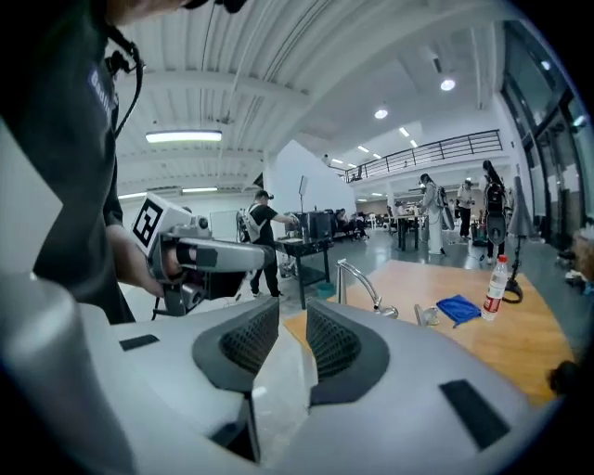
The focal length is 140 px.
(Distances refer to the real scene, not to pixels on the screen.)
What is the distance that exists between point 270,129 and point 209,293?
9.297 feet

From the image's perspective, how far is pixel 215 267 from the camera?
13.4 cm

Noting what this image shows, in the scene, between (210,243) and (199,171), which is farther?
(199,171)

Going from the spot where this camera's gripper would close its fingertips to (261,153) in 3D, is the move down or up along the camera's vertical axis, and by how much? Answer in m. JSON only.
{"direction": "up", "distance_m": 1.932}

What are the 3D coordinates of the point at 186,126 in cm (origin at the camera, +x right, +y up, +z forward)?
(-177.8, 174.3, 157.8)

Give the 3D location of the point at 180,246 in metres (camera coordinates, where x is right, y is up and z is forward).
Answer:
(-0.134, -0.014, 0.136)

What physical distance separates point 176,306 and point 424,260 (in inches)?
120.72

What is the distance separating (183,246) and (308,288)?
2.271m

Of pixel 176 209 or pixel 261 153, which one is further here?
pixel 261 153

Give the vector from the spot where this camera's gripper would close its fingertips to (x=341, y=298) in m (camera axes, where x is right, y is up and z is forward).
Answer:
(0.147, -0.146, 0.293)

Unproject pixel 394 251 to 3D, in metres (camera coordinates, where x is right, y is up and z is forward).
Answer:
(2.171, -0.392, 2.689)

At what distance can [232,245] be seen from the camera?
5.52 inches

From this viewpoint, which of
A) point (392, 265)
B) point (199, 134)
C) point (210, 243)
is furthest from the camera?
point (199, 134)

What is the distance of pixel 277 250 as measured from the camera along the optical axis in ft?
7.229

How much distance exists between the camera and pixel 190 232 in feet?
0.544

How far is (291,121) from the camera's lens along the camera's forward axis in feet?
5.993

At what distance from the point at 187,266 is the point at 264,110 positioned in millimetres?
2498

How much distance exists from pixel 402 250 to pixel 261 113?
375.7 centimetres

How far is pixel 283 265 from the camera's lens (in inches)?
96.15

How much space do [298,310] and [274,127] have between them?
297.3 cm

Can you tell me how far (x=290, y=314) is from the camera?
5.513 feet

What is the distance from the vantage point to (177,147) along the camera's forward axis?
2107 mm

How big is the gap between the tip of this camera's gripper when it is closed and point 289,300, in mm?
2123

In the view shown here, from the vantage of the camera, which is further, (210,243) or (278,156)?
(278,156)

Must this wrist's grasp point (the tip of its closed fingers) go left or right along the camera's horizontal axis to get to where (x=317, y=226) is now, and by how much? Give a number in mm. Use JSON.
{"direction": "right", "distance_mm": 598}

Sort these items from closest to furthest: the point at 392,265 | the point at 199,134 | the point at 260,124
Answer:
the point at 392,265
the point at 199,134
the point at 260,124

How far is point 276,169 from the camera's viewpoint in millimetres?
2970
